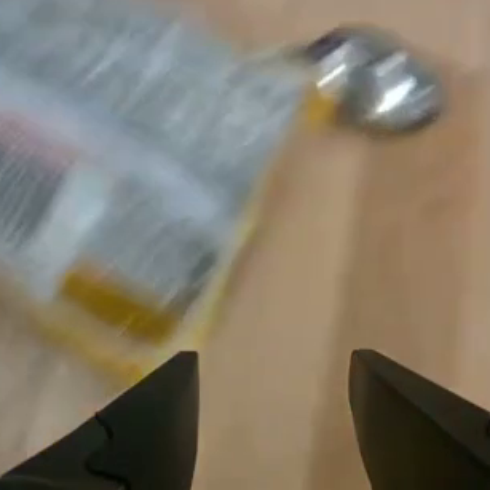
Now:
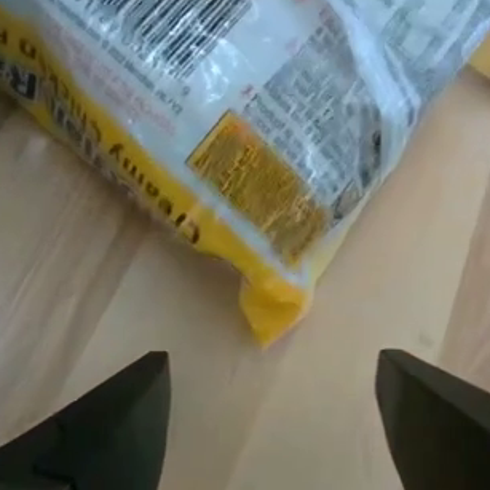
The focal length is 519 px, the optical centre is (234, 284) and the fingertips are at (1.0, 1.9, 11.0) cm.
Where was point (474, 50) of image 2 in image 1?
[282, 131]
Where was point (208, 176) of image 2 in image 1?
[72, 304]
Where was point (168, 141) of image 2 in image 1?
[39, 288]
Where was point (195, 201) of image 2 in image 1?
[68, 324]
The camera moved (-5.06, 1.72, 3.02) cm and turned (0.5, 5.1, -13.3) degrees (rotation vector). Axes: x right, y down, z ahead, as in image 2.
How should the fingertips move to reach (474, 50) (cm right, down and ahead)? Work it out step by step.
Same point in image 1: (282, 131)
Lens distortion: small
Corrected for the turn = (282, 131) rotated by (-0.5, -5.1, 13.3) degrees = (269, 147)
Disparity in x = 269 − 474 = -205 px
Pixels from centre = 269 − 234 = 35 px
Depth = (focal length × move right − pixels from centre × move ahead) ÷ disparity = (519 × (-5.06) − 35 × 3.02) ÷ (-205) = (-2626.14 − 105.7) ÷ (-205) = -2731.84 ÷ (-205) = 13.3 cm
Right of the camera = (x − centre x) × depth ÷ focal length = (474 − 234) × 13.3 ÷ 519 = 6.2 cm
Down from the camera = (y − centre y) × depth ÷ focal length = (50 − 284) × 13.3 ÷ 519 = -6.0 cm
From the fingertips = (right, down, depth) − fingertips = (6.2, -6.0, 13.3) − (1.0, 1.9, 11.0) = (5.2, -7.9, 2.3) cm
Between the fingers? no
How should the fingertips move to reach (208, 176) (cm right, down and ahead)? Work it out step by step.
Same point in image 1: (72, 304)
Lens distortion: small
Corrected for the turn = (72, 304) rotated by (-0.5, -5.1, 13.3) degrees = (19, 265)
Disparity in x = 19 − 208 = -189 px
Pixels from centre = 19 − 234 = -215 px
Depth = (focal length × move right − pixels from centre × move ahead) ÷ disparity = (519 × (-5.06) − (-215) × 3.02) ÷ (-189) = (-2626.14 − (-649.3)) ÷ (-189) = -1976.84 ÷ (-189) = 10.5 cm
Right of the camera = (x − centre x) × depth ÷ focal length = (208 − 234) × 10.5 ÷ 519 = -0.5 cm
Down from the camera = (y − centre y) × depth ÷ focal length = (176 − 284) × 10.5 ÷ 519 = -2.2 cm
From the fingertips = (right, down, depth) − fingertips = (-0.5, -2.2, 10.5) − (1.0, 1.9, 11.0) = (-1.5, -4.1, -0.5) cm
Between the fingers? no
